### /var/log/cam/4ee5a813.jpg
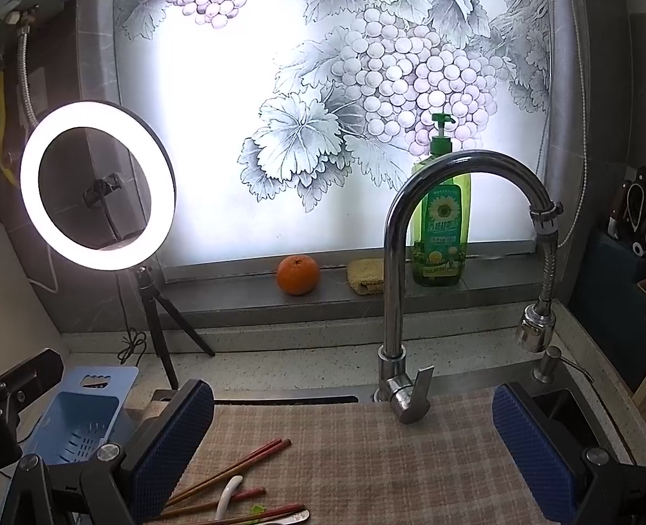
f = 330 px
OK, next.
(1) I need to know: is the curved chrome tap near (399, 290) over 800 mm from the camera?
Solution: no
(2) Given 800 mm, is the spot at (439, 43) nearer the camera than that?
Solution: yes
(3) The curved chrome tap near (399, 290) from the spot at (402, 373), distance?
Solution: 126 mm
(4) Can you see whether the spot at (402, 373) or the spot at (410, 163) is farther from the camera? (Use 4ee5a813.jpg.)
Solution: the spot at (410, 163)
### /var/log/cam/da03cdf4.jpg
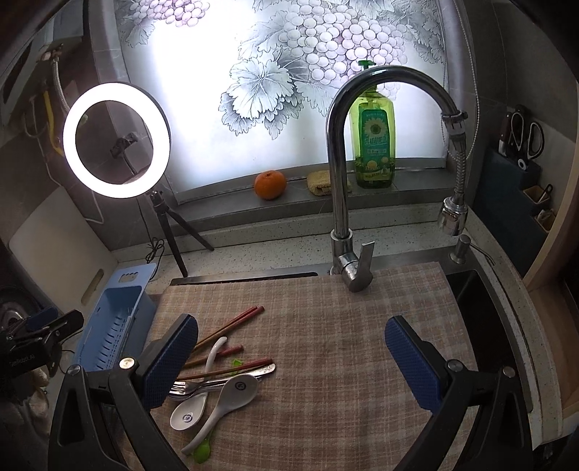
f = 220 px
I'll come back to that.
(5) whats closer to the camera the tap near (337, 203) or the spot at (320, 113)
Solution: the tap near (337, 203)
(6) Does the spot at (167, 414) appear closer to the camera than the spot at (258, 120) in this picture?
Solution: yes
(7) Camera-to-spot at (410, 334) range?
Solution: 84 mm
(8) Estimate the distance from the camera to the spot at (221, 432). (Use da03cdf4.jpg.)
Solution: 210 mm
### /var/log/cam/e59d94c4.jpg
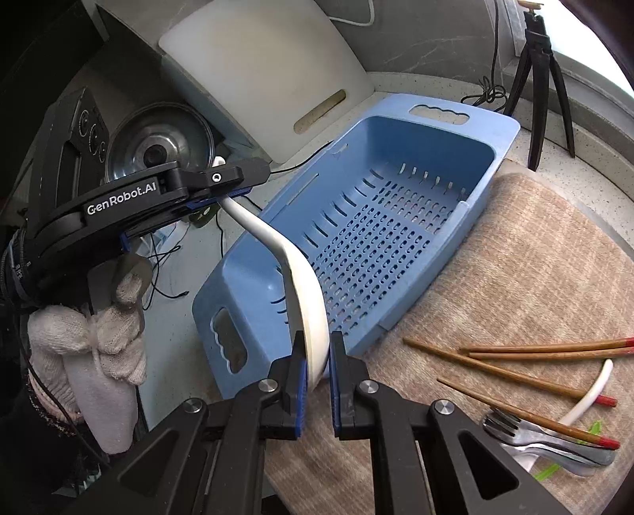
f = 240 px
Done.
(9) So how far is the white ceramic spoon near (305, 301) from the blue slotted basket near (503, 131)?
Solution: 232 mm
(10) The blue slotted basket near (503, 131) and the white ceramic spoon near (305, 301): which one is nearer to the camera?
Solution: the white ceramic spoon
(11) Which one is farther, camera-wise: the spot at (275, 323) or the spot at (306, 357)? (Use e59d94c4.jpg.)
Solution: the spot at (275, 323)
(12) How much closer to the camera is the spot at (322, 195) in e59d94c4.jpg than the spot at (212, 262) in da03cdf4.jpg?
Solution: 235 mm
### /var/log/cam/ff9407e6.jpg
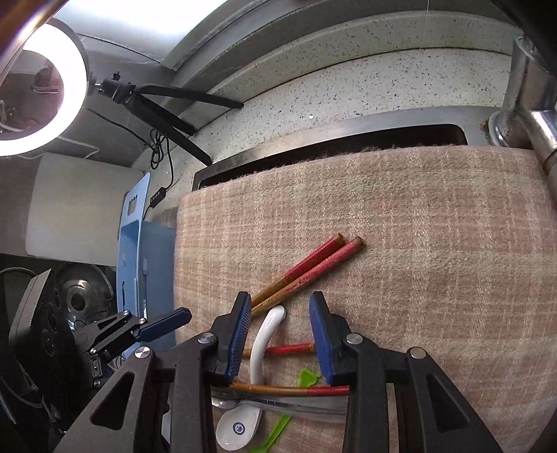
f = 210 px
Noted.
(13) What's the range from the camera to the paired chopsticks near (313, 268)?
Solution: 132 mm
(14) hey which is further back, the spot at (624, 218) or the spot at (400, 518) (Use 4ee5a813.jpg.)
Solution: the spot at (624, 218)
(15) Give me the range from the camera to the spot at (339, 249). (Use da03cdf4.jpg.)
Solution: 351 mm
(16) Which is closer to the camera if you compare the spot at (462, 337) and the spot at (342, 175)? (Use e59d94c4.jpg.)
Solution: the spot at (462, 337)
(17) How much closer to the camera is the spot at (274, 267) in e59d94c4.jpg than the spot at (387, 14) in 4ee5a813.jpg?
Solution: 101 mm
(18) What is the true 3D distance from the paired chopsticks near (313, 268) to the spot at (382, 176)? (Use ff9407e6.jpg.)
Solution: 71 mm
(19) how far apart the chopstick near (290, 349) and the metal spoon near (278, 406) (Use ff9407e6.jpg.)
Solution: 54 mm
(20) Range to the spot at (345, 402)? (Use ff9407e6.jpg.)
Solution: 111 mm
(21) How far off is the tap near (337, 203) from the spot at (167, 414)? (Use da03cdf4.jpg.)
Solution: 401 mm
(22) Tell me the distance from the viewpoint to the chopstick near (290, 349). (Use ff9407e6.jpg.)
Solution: 136 mm
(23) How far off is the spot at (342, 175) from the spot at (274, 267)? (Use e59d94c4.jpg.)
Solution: 139 mm
